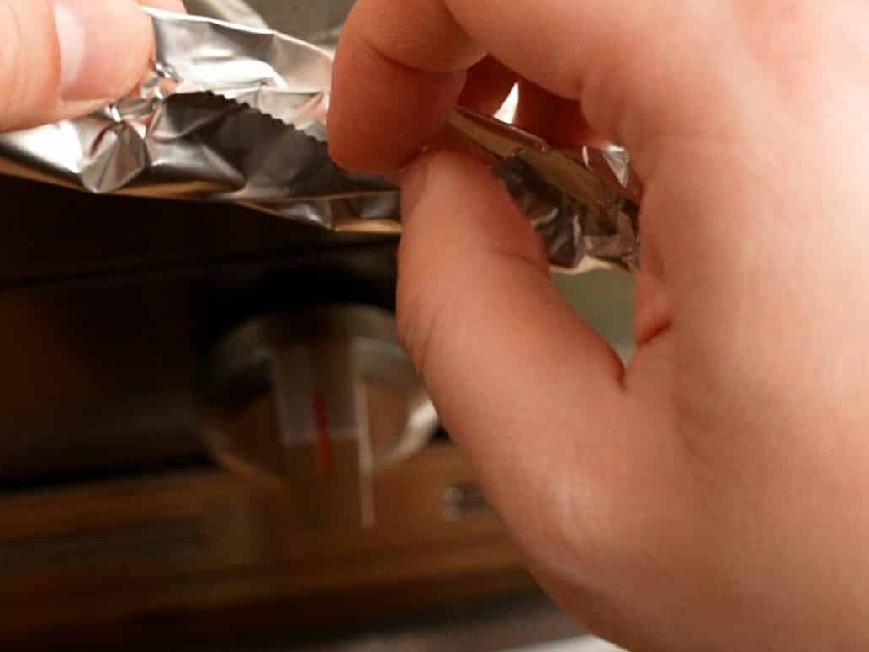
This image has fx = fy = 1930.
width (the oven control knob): 1.7 in
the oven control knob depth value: 15.0 in
